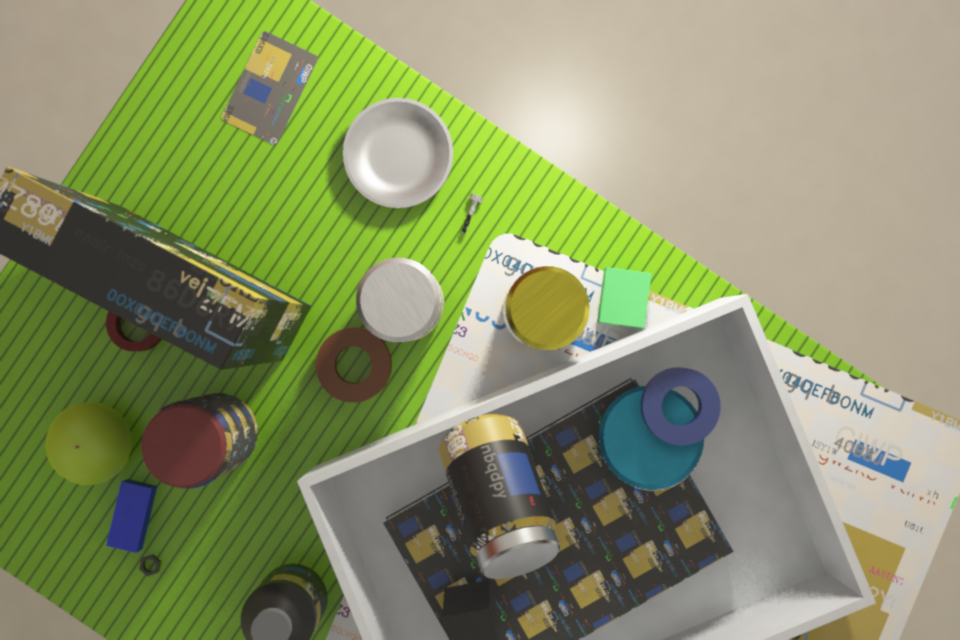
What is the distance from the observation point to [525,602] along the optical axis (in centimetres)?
115.3

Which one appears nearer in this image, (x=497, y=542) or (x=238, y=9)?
(x=497, y=542)

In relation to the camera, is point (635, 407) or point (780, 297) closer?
point (635, 407)

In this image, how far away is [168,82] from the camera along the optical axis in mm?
1194

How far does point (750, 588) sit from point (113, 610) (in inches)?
21.71

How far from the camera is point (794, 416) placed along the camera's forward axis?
42.17 inches

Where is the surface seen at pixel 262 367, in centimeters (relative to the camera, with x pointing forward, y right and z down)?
(119.2, -18.9, 4.1)

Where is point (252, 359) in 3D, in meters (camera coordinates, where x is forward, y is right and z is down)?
(1.016, -0.168, 0.029)

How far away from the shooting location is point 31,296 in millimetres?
1193

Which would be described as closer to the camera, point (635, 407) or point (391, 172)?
point (635, 407)

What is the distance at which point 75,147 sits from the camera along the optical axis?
6.032 ft

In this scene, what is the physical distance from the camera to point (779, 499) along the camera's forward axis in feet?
3.896

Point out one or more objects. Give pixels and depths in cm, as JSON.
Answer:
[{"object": "card", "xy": [269, 87], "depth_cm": 119.3}]

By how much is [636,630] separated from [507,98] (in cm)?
86.8

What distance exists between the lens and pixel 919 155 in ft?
6.032

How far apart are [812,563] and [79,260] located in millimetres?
667

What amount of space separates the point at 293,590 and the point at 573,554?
0.770 feet

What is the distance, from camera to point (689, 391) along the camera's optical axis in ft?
3.898
